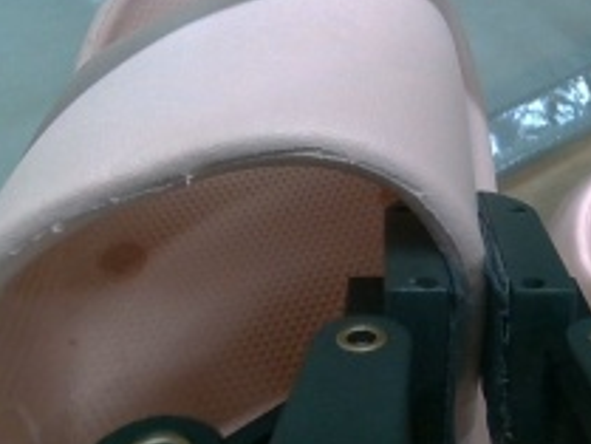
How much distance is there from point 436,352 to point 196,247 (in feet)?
0.284

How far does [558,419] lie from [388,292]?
2.9cm

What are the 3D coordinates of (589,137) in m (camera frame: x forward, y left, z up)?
(0.230, -0.117, 0.035)

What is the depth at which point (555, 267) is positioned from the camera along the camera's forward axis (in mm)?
84

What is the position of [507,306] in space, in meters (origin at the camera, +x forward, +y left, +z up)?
(0.080, -0.029, -0.012)

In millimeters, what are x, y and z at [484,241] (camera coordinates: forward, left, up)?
(96, -31, -3)

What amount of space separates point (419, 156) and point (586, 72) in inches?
7.53

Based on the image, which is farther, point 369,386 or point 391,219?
point 391,219

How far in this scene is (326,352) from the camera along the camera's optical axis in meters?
0.074

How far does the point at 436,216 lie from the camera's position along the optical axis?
91 mm

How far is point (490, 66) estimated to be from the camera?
0.256 m

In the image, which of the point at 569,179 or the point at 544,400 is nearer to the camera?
the point at 544,400

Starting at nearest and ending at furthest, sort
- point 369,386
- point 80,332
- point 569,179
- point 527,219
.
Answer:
point 369,386 < point 527,219 < point 80,332 < point 569,179

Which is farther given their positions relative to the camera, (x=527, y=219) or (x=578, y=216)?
(x=578, y=216)

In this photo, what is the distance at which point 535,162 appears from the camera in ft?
0.747

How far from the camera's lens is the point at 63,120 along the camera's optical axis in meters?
0.118

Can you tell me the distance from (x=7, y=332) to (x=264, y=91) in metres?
0.060

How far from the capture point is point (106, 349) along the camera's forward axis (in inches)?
5.67

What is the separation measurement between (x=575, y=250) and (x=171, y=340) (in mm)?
112

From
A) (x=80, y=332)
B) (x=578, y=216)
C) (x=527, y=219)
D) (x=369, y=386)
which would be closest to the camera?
(x=369, y=386)

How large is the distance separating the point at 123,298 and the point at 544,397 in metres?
0.101

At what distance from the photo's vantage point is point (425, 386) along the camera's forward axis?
81mm

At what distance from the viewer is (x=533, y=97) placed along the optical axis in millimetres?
243
